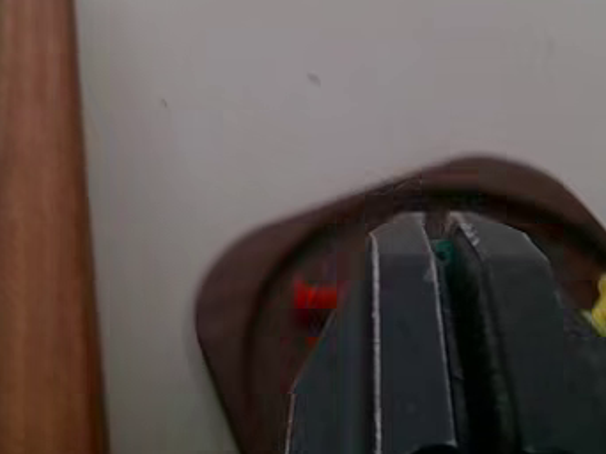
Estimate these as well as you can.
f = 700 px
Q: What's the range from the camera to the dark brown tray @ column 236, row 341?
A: 14.0 centimeters
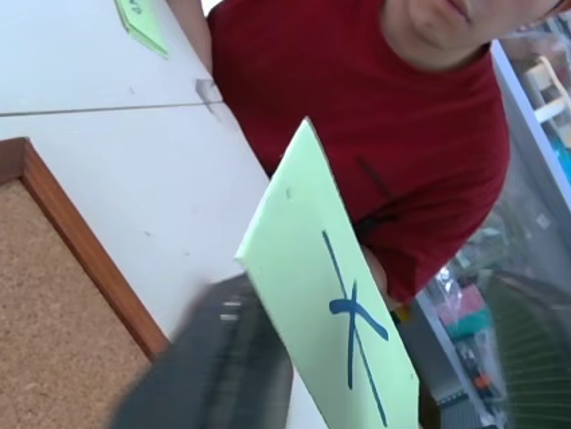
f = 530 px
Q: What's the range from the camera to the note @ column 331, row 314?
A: 10.0 centimeters
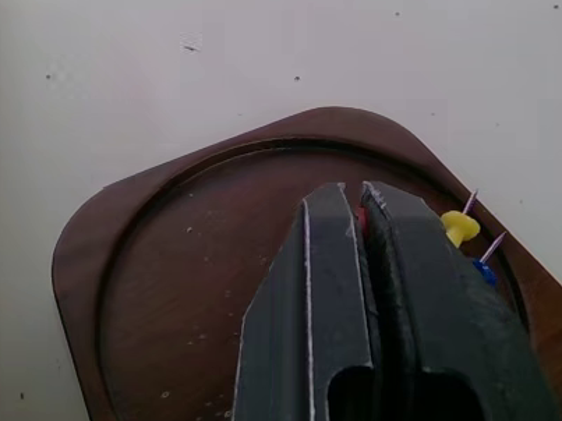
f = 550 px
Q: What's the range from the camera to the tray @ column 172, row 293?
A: 11.4 centimeters
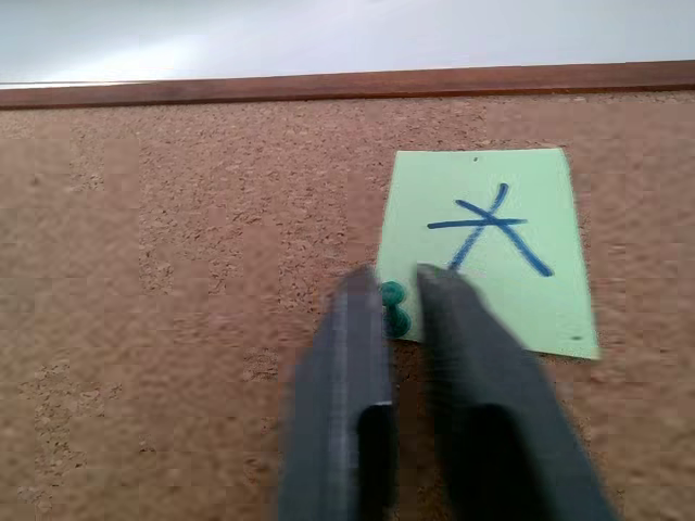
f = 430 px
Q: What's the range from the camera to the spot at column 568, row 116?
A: 15.2 centimeters
